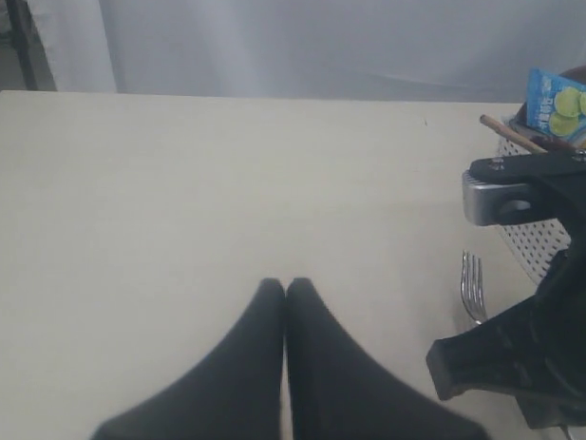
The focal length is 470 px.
Between pixel x=493, y=403 and pixel x=76, y=124, the more distant from the lens is pixel x=76, y=124.
The distance from the camera to the table at x=176, y=179 comes out to 49.0 centimeters.
The straight-line distance between the table at x=176, y=179 and pixel x=255, y=357 is 43.3 centimeters.
Along the camera's viewing axis, pixel x=255, y=357 is 7.9 centimeters out.
Pixel x=93, y=185 sits 47.4 centimeters from the camera.
The distance between the lens and pixel x=360, y=268 is 39.5 centimeters.
Checking pixel x=325, y=258 against pixel x=490, y=29, the farther from the camera turns out to be pixel x=490, y=29.
